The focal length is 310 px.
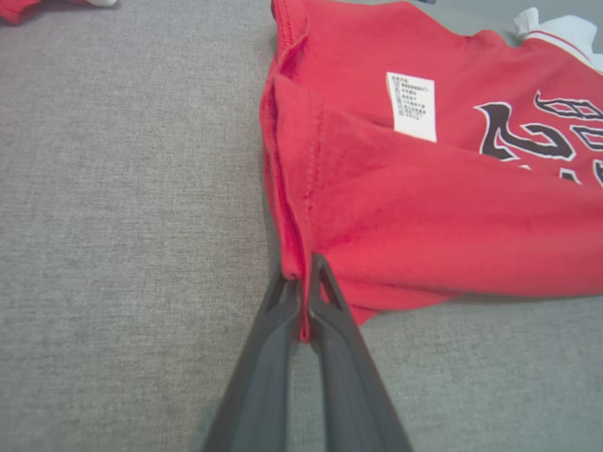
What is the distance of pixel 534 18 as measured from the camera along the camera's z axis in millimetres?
274

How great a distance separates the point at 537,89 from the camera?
21.8cm

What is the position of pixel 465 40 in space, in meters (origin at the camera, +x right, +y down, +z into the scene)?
(0.126, -0.143, 0.232)

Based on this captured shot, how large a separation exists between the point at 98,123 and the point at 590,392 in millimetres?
268

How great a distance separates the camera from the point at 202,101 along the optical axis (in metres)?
0.169

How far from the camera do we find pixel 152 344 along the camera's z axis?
115 mm

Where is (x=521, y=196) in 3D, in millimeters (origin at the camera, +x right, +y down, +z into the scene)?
(105, -14, 144)

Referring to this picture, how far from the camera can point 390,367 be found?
12.6cm

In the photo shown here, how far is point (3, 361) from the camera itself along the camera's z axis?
0.345 ft

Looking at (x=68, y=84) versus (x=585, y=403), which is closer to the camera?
(x=585, y=403)

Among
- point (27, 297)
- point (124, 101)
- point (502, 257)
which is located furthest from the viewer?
point (124, 101)

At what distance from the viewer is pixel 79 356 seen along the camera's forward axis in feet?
0.360

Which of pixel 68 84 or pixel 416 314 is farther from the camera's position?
pixel 68 84

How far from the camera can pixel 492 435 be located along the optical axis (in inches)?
4.89

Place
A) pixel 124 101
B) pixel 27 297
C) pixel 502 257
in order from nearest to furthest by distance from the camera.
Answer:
pixel 27 297
pixel 502 257
pixel 124 101

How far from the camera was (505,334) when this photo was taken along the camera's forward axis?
142 millimetres

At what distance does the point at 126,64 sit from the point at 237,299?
15.0 cm

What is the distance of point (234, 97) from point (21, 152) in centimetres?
10.3

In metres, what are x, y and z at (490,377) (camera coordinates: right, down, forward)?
(0.082, 0.066, 0.133)

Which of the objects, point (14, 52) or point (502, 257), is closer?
point (502, 257)

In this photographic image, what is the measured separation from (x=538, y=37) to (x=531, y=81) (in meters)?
0.090

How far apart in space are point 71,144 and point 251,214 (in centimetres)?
9.1

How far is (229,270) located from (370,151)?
0.075m
